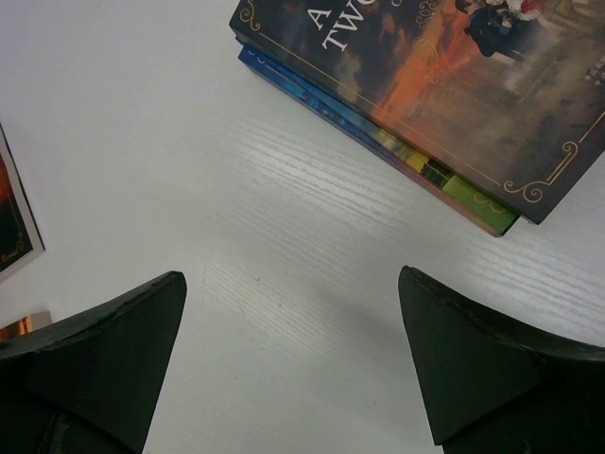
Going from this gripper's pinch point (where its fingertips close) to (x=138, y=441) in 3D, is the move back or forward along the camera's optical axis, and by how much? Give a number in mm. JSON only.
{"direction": "back", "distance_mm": 41}

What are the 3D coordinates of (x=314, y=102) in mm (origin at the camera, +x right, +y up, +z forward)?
(6, 83, 242)

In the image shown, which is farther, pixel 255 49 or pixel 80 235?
pixel 80 235

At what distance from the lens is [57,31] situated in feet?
1.158

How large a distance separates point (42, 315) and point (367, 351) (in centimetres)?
29.6

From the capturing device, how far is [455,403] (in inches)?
3.75

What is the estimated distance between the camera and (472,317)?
0.301ft

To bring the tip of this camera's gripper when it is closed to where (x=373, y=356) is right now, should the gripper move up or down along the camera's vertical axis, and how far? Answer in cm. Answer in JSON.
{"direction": "down", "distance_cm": 6.5}

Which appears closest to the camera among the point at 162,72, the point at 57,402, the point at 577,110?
the point at 57,402

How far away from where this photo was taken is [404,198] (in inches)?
9.64

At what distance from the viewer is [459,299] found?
10.6 cm

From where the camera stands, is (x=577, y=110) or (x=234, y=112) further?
(x=234, y=112)

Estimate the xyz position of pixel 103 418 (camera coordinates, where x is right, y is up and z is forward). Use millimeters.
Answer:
(-49, -46, 90)

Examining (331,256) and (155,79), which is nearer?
(331,256)

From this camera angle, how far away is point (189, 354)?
0.963 feet

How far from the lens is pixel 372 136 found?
0.724ft

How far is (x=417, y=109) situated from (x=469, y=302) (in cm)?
12.1

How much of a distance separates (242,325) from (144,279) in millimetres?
97

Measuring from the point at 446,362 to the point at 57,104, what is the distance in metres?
0.401

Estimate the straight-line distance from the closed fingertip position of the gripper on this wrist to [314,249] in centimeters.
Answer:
11.5

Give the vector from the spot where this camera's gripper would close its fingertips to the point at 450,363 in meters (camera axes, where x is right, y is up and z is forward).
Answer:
(0.044, -0.016, -0.051)

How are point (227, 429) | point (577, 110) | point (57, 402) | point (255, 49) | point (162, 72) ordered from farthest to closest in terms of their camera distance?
point (162, 72)
point (227, 429)
point (255, 49)
point (577, 110)
point (57, 402)

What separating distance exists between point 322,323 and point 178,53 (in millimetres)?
245

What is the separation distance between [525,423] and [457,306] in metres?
0.037

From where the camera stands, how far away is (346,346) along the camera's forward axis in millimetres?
254

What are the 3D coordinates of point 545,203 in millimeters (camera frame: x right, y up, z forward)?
(112, 12, 172)

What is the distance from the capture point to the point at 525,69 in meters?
0.173
